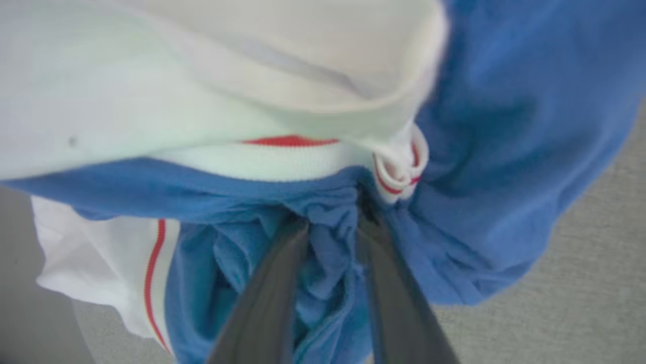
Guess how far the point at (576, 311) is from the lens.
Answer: about 85 mm
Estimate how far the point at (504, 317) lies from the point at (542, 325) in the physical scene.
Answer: about 15 mm
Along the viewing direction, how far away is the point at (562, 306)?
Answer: about 86 mm
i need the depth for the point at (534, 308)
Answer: about 88 mm
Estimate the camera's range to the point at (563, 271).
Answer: about 83 mm
